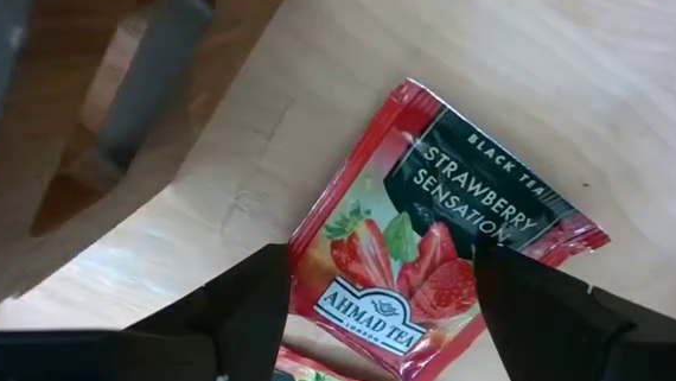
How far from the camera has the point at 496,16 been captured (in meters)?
0.09

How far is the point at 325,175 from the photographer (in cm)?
10.5

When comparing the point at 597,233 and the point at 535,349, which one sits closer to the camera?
the point at 535,349

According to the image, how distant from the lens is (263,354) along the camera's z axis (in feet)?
0.26

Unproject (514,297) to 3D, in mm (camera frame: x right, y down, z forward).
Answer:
(39, 24, 84)

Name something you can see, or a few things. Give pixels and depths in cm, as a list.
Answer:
- red strawberry tea sachet (440,251): 10.2 cm

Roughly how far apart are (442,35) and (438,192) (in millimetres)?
38

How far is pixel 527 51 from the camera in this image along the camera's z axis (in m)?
0.09

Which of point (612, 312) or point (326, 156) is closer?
point (612, 312)

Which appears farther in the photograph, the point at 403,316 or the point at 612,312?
the point at 403,316

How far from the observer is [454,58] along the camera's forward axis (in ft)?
0.30

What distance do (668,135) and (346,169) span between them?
0.08 m

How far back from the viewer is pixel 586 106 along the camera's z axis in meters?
0.09

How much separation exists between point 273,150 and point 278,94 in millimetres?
15

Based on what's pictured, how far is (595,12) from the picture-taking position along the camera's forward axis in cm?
8.6

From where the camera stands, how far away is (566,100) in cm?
9.4

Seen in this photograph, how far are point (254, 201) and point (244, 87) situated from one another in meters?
0.03

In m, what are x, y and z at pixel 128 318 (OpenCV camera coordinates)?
(-0.069, 0.042, 0.127)
